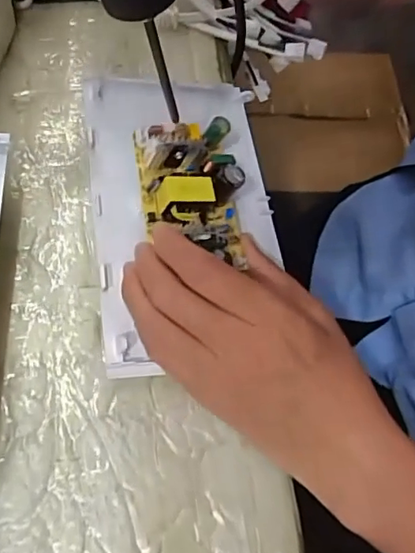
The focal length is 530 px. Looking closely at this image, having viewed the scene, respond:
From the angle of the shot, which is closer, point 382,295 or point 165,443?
point 165,443

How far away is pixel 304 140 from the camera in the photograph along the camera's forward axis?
38.42 inches

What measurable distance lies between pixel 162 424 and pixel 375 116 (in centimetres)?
88.8

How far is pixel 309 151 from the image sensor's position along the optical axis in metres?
0.974

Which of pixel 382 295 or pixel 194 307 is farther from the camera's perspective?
pixel 382 295

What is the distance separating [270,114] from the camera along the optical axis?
98.6 centimetres

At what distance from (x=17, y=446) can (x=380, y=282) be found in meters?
0.324

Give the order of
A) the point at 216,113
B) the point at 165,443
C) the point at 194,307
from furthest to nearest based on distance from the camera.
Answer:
the point at 216,113 → the point at 165,443 → the point at 194,307

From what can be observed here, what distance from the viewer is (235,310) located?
267 millimetres

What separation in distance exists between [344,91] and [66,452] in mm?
905

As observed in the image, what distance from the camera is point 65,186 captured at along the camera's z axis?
34.1 cm

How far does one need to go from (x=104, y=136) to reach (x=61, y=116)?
5.3cm

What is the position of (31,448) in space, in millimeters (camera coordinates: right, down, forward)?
(-94, 89, 287)

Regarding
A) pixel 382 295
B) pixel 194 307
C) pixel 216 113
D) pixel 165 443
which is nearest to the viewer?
pixel 194 307

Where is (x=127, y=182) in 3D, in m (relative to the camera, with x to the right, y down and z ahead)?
(-0.051, -0.060, 0.328)

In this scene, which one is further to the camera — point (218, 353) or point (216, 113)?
point (216, 113)

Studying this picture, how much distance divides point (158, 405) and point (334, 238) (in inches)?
11.56

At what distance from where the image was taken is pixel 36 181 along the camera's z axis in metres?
0.338

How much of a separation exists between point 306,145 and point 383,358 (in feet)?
1.789

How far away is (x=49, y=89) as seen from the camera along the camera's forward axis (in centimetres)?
36.5

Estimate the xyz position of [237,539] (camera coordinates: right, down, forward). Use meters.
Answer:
(0.012, 0.128, 0.293)

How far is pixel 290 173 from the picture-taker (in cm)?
95.9

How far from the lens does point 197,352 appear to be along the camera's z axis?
0.274 m
